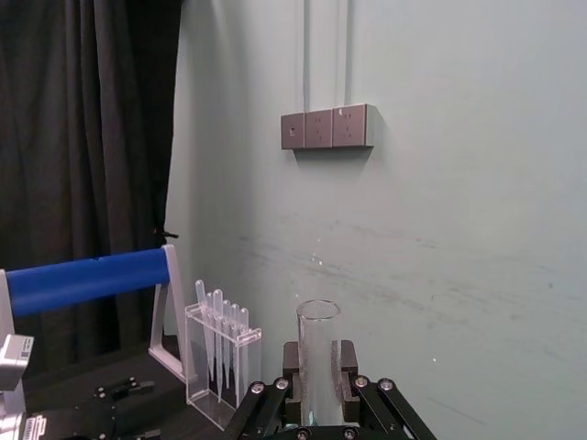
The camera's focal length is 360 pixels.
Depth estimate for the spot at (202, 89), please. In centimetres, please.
around 129.9 centimetres
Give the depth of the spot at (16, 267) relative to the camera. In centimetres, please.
around 105.1 centimetres
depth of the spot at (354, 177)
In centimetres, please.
around 84.9 centimetres
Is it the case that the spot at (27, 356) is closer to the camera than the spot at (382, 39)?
yep
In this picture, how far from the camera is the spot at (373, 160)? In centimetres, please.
around 80.7 centimetres
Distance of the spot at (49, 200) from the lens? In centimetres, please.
around 102.0 centimetres
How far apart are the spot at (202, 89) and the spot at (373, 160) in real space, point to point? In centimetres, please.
around 78.9 centimetres
